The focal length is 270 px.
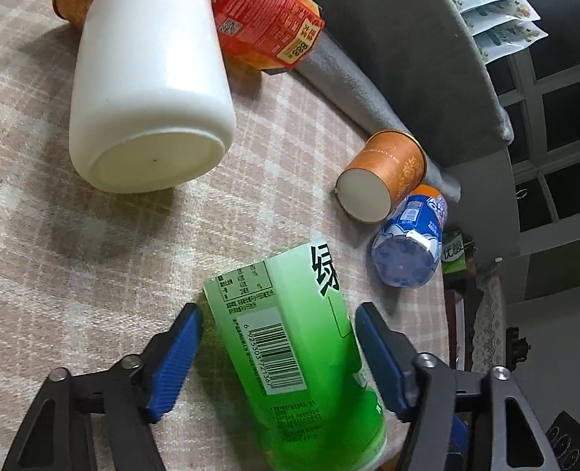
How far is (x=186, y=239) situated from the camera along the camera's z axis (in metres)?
0.131

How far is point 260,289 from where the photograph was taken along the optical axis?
9.5 cm

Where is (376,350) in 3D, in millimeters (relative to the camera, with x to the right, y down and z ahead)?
(32, 42, 92)

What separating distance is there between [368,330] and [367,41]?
30.5 cm

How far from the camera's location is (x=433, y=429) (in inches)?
1.86

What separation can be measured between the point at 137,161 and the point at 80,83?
41 millimetres

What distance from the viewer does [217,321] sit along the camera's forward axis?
99 mm

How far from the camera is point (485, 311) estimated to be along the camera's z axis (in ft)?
2.877

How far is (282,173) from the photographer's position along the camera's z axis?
0.638 ft

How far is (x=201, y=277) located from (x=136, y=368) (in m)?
0.066

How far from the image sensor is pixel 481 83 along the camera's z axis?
10.18 inches

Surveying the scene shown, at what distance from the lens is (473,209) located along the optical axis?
0.557m

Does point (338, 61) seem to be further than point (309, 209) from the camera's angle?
Yes

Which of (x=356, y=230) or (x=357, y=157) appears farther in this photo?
(x=356, y=230)

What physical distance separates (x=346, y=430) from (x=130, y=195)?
0.471 feet

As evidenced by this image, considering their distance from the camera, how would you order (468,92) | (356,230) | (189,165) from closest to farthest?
(189,165), (356,230), (468,92)

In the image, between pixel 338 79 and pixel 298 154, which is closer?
pixel 298 154

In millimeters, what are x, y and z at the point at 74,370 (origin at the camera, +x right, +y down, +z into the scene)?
(-88, 56, 75)

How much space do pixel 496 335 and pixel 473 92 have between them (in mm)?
973

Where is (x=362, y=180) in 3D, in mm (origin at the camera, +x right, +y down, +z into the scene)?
(57, -43, 208)

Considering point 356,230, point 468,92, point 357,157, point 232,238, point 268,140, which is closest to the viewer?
point 232,238

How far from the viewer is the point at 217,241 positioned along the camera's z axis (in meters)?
0.144

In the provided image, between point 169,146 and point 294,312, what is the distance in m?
0.072
